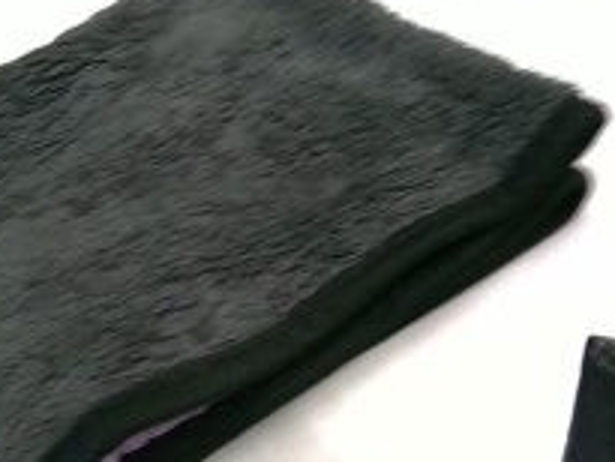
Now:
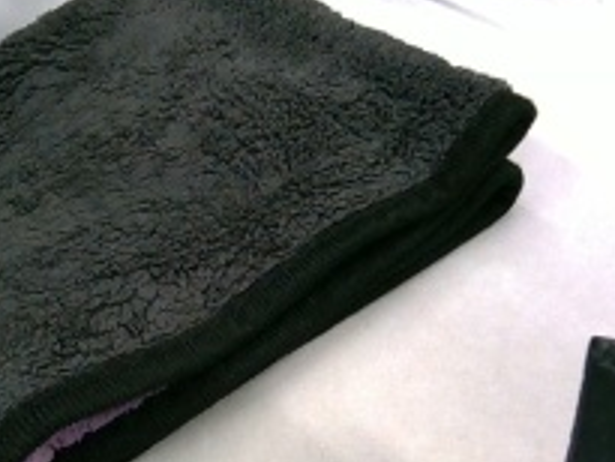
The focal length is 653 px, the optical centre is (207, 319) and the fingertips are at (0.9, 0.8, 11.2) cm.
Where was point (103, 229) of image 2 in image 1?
[163, 232]
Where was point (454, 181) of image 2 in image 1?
[524, 186]
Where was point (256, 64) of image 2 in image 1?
[315, 64]
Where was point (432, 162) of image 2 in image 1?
[501, 166]
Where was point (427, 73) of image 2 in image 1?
[493, 76]
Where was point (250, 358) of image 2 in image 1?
[316, 364]
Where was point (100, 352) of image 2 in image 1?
[168, 357]
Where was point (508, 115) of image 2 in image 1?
[582, 120]
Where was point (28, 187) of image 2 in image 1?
[86, 187]
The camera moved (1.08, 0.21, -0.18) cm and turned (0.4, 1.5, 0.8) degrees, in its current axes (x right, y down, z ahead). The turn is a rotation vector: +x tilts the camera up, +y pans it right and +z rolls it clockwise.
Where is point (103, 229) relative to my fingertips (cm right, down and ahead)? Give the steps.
Match in image 1: (163, 232)
Lens distortion: small
Corrected for the turn = (163, 232) rotated by (-0.4, -1.5, -0.8) degrees = (145, 237)
Shift in x = 145 − 103 = 42 px
Pixels from centre = 145 − 207 = -62 px
Depth = (focal length × move right − pixels from centre × move ahead) ÷ shift = (653 × 1.08 − (-62) × (-0.18)) ÷ 42 = (705.24 − 11.16) ÷ 42 = 694.08 ÷ 42 = 16.5 cm
Right of the camera = (x − centre x) × depth ÷ focal length = (103 − 207) × 16.5 ÷ 653 = -2.6 cm
Down from the camera = (y − centre y) × depth ÷ focal length = (229 − 319) × 16.5 ÷ 653 = -2.3 cm
Offset = (right, down, depth) − fingertips = (-2.6, -2.3, 16.5) − (0.9, 0.8, 11.2) = (-3.5, -3.1, 5.3) cm
Is that point where the fingertips would close? no
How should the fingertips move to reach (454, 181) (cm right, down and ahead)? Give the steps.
Match in image 1: (524, 186)
Lens distortion: small
Corrected for the turn = (524, 186) rotated by (-0.4, -1.5, -0.8) degrees = (501, 188)
Shift in x = 501 − 454 = 47 px
Pixels from centre = 501 − 207 = 294 px
Depth = (focal length × move right − pixels from centre × move ahead) ÷ shift = (653 × 1.08 − 294 × (-0.18)) ÷ 47 = (705.24 − (-52.92)) ÷ 47 = 758.16 ÷ 47 = 16.1 cm
Right of the camera = (x − centre x) × depth ÷ focal length = (454 − 207) × 16.1 ÷ 653 = 6.1 cm
Down from the camera = (y − centre y) × depth ÷ focal length = (181 − 319) × 16.1 ÷ 653 = -3.4 cm
Offset = (right, down, depth) − fingertips = (6.1, -3.4, 16.1) − (0.9, 0.8, 11.2) = (5.2, -4.2, 4.9) cm
Is that point where the fingertips would close? no
